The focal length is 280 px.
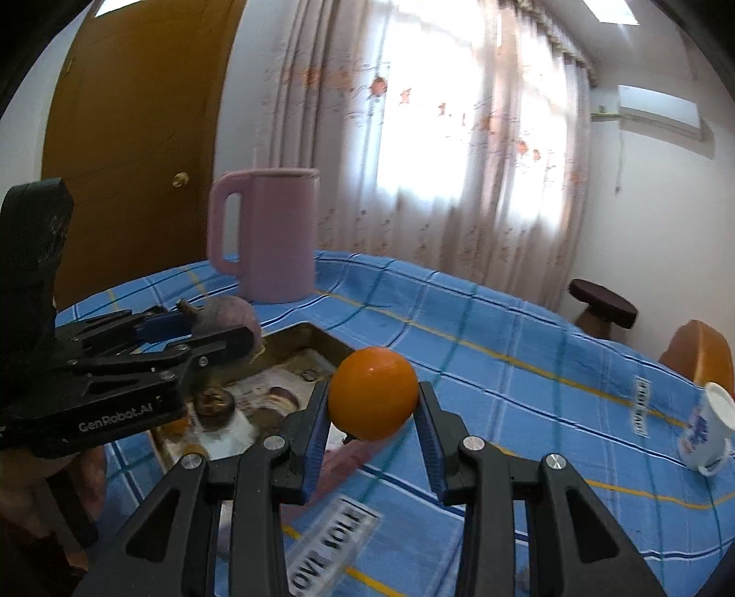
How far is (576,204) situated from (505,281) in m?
1.04

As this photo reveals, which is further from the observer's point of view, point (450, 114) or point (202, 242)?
point (450, 114)

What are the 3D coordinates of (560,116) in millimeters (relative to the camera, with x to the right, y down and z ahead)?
(1369, -1437, 1291)

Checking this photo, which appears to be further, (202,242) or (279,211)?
(202,242)

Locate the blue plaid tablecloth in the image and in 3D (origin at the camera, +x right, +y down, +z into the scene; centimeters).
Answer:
[506, 368], at (17.8, 6.9, 33.8)

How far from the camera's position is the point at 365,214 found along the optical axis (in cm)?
108.8

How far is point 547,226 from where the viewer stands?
1.69m

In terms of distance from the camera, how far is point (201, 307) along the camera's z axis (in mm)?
154

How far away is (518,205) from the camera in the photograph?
1.48 metres

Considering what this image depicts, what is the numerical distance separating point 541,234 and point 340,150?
5.157 feet

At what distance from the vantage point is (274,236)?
1.317ft

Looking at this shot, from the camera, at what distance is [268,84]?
2.199ft

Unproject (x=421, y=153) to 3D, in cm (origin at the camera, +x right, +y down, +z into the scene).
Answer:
(23.0, -73.0, 110.2)

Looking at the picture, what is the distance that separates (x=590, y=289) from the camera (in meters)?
1.56

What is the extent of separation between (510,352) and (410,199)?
1031 millimetres

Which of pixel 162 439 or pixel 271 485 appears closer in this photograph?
pixel 271 485

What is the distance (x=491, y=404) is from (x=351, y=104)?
43.68 inches

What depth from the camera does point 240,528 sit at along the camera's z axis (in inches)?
1.73
